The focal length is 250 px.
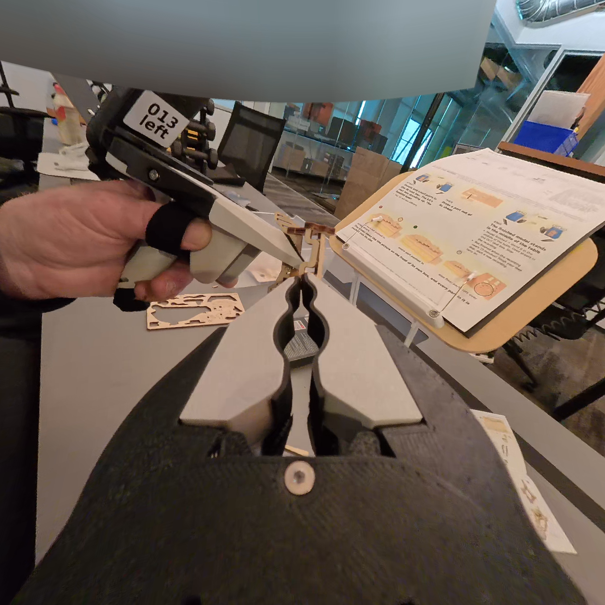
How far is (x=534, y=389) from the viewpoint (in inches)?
70.74

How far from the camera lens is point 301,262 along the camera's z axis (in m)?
0.162

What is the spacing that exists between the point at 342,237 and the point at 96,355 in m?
0.430

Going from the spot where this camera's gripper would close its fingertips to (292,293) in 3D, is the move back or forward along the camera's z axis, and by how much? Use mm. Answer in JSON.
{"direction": "back", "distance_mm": 34}

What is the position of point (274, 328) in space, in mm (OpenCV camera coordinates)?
(-10, 10, 93)

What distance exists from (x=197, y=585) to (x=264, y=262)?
554 millimetres

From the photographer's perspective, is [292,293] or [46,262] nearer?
[292,293]

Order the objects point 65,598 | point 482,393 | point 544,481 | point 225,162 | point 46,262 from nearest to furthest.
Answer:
1. point 65,598
2. point 46,262
3. point 544,481
4. point 482,393
5. point 225,162

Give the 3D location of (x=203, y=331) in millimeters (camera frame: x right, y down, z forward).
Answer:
(-171, 49, 437)

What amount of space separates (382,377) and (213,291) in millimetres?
504

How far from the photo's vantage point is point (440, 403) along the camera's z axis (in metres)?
0.068

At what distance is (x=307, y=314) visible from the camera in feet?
1.750

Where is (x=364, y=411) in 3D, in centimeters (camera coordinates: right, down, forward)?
(1.6, 2.8, 6.6)

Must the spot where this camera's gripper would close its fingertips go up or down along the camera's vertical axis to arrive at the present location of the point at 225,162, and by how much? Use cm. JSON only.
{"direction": "up", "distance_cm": 91.7}

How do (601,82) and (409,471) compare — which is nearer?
(409,471)

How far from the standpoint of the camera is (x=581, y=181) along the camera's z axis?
0.442m

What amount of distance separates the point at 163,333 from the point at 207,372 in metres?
0.385

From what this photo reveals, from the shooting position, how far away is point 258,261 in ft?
1.813

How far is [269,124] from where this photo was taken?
153.3 cm

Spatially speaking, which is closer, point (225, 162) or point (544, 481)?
point (544, 481)

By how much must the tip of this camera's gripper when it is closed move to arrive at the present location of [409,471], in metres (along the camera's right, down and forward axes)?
(0.021, 0.049, -0.102)

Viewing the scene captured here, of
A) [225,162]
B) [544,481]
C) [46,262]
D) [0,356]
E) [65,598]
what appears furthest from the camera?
[225,162]

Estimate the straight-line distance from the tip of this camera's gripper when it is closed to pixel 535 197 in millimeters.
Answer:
462

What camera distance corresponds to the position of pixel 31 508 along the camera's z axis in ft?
0.728

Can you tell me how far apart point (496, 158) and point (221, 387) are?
70.1 cm

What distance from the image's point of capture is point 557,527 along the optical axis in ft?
1.111

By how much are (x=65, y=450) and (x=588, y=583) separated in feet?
1.986
